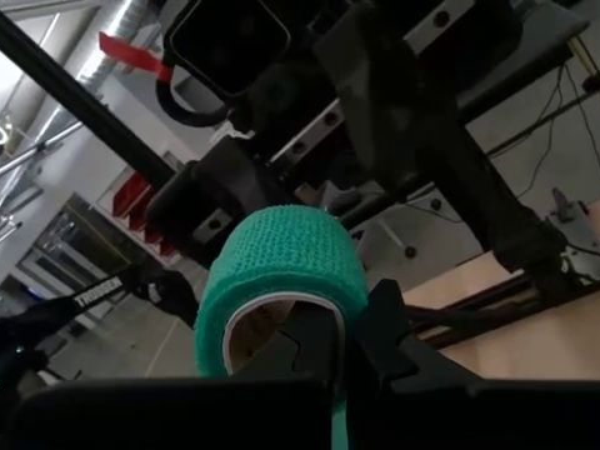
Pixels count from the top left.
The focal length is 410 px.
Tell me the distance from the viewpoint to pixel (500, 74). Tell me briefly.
0.846 metres or so.

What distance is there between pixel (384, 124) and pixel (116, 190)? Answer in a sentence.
It comes to 5.489 metres.

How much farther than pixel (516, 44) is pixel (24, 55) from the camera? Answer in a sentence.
That's about 0.378 metres.

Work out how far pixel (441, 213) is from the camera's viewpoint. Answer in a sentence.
I'd say 2.354 metres.

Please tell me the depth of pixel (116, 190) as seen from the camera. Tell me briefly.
Somewhere near 5.079 metres.

